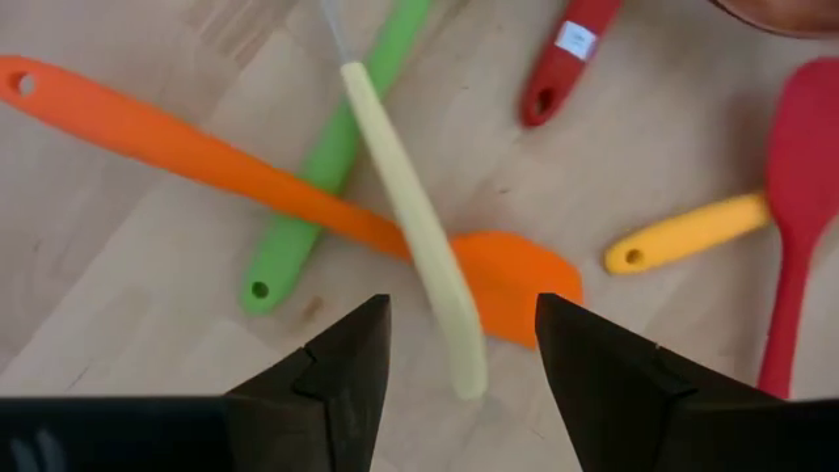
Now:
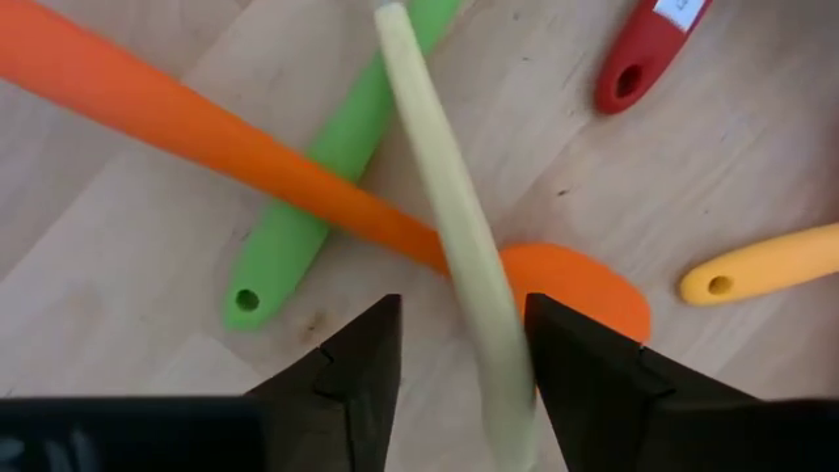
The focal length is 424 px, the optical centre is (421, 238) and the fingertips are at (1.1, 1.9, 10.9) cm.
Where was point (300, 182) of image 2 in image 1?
[296, 197]
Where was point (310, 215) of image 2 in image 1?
[303, 222]
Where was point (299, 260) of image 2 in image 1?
[297, 256]
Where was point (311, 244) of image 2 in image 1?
[305, 244]
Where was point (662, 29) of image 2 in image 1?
[564, 60]
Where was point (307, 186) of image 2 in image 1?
[301, 200]
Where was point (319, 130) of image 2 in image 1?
[307, 155]
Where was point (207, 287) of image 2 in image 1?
[228, 281]
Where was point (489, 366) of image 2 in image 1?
[447, 337]
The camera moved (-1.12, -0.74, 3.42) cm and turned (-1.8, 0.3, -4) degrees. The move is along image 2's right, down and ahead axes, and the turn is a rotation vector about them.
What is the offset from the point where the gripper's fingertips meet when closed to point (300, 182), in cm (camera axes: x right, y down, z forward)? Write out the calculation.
Same point in image 1: (296, 197)
Lens distortion: small
Corrected for the turn = (296, 197) rotated by (1.8, -0.3, 4) degrees = (297, 175)
Disparity in y = 175 − 182 = -7 px, too small to triangulate
Estimated depth ≈ 9.8 cm
Right of the camera = (x − centre x) × depth / focal length = (300 − 421) × 9.8 / 424 = -2.8 cm
Down from the camera = (y − centre y) × depth / focal length = (182 − 238) × 9.8 / 424 = -1.3 cm
From the fingertips = (right, down, depth) − fingertips = (-2.8, -1.3, 9.8) − (1.1, 1.9, 10.9) = (-3.9, -3.2, -1.1) cm
If I closed now, would that point be between the fingertips? no
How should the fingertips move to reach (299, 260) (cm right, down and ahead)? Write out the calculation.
Same point in image 1: (297, 256)
Lens distortion: small
Corrected for the turn = (297, 256) rotated by (1.8, -0.3, 4) degrees = (294, 234)
Disparity in y = 234 − 260 = -26 px
Pixels from centre = 234 − 238 = -4 px
Depth = (focal length × move down − pixels from centre × move ahead) / disparity = (424 × (-0.74) − (-4) × 3.42) / (-26) = (-313.76 − (-13.68)) / (-26) = -300.08 / (-26) = 11.5 cm
Right of the camera = (x − centre x) × depth / focal length = (299 − 421) × 11.5 / 424 = -3.3 cm
Down from the camera = (y − centre y) × depth / focal length = (260 − 238) × 11.5 / 424 = 0.6 cm
From the fingertips = (right, down, depth) − fingertips = (-3.3, 0.6, 11.5) − (1.1, 1.9, 10.9) = (-4.4, -1.3, 0.6) cm
If I closed now, would that point be between the fingertips? maybe
